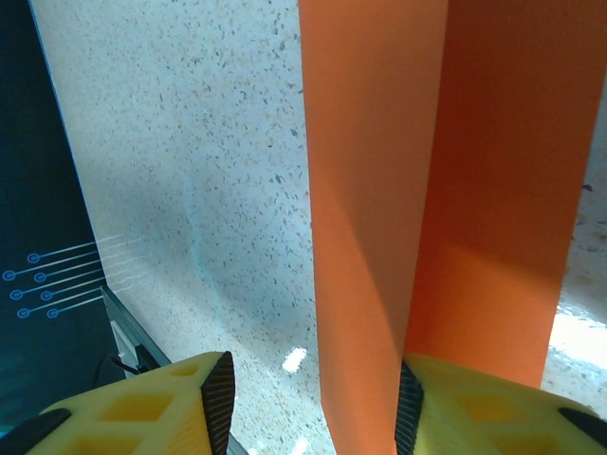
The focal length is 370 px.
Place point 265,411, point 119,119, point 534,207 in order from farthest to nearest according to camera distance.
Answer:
point 119,119
point 265,411
point 534,207

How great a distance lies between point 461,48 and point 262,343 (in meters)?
0.206

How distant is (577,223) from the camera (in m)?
0.091

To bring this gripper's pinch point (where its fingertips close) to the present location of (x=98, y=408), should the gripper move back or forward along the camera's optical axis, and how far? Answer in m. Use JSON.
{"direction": "back", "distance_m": 0.029}

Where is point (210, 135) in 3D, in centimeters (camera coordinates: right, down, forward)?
(-5.6, -5.7, 22.1)

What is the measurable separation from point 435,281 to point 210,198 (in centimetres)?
17.2

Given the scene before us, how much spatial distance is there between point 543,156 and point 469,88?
0.95 inches

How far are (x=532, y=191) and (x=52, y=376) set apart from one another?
85.7 centimetres

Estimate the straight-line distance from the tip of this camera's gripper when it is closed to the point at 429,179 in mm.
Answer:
59

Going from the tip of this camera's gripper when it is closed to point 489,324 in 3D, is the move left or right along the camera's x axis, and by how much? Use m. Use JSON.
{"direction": "right", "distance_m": 0.052}

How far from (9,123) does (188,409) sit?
2.300 ft

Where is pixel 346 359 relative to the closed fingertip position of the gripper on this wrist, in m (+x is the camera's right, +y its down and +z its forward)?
(0.017, 0.023, 0.072)

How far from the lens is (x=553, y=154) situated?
87mm

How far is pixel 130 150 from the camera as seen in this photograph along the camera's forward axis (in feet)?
1.130

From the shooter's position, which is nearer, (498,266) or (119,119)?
(498,266)

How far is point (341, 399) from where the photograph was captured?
182mm

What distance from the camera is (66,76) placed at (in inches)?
18.12

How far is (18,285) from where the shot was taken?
0.629 metres

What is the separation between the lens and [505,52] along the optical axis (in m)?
0.083

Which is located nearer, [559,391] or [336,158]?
[559,391]

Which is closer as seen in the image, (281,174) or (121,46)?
(281,174)

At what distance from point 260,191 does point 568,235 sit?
13.9 centimetres

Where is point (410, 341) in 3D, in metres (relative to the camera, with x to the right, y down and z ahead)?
(0.035, 0.037, 0.122)

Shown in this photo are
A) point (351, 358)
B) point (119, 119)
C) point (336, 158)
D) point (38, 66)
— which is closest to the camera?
point (336, 158)

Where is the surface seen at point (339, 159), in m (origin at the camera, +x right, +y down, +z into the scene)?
(0.013, -0.026, 0.137)

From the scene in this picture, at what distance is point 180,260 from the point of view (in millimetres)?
321

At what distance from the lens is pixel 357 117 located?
122mm
